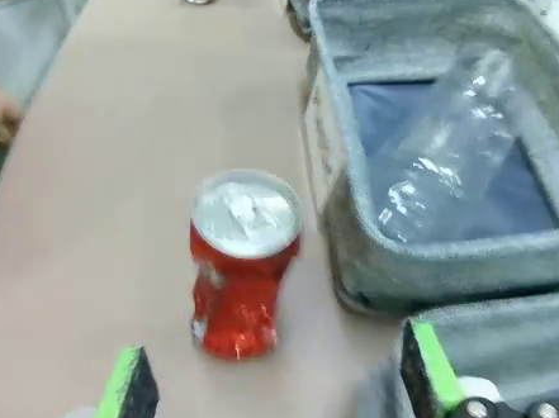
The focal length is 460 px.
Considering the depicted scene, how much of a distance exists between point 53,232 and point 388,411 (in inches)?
11.46

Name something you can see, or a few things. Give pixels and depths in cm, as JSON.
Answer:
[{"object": "red can", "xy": [245, 262], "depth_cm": 20.0}]

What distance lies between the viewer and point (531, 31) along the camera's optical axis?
373 mm

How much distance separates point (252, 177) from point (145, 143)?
0.222 metres

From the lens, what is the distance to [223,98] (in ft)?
1.467

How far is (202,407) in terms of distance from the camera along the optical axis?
267 millimetres

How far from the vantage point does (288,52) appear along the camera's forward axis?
0.498 meters

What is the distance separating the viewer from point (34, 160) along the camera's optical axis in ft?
1.320

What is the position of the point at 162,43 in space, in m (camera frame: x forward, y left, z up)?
(0.516, 0.138, 0.200)

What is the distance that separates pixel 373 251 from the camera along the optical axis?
24.0cm

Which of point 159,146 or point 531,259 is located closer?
point 531,259

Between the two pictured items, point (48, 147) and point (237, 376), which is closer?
point (237, 376)

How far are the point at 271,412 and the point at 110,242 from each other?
0.180 meters

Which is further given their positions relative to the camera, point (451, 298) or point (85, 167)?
point (85, 167)

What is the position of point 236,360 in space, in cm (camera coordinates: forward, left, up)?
(28.5, 2.7, -9.8)

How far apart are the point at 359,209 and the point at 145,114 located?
274 millimetres

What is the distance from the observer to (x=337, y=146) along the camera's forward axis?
29.7cm

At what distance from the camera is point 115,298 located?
314mm
